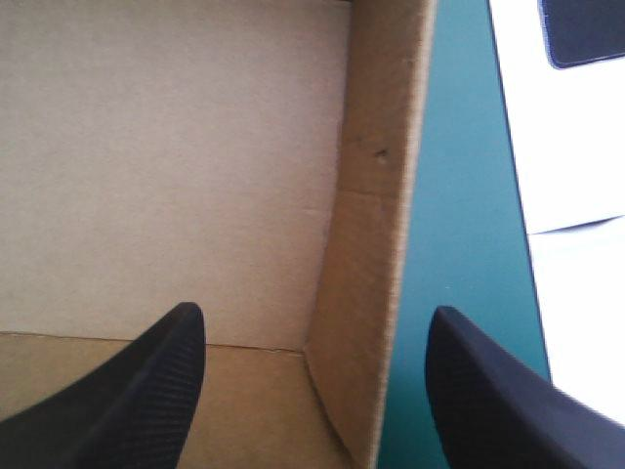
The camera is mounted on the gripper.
What move in the plane at right angles to the fingers makes the tool tip face the brown cardboard box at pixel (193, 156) head-on? (Unit: centimeters) 6.2 to the left, then 1.2 up
Tool tip moves 7 centimeters along its heading. Still short of the brown cardboard box afterwards? Return a boolean. true
